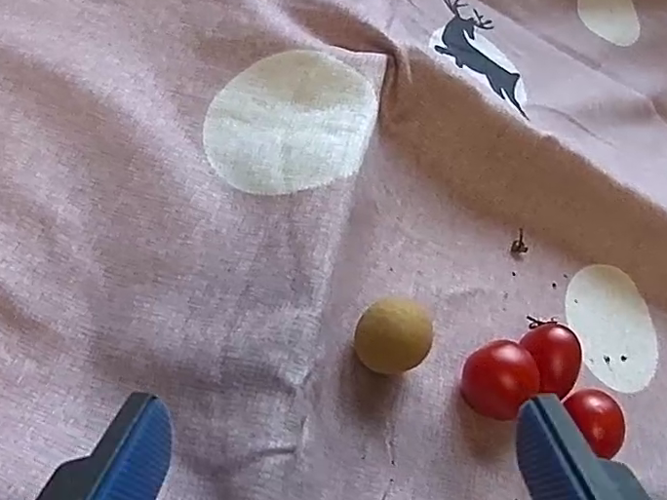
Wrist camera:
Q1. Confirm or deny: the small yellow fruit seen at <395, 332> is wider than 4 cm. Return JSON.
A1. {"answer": false}

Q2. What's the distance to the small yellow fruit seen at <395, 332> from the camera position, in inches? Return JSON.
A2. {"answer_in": 7.5}

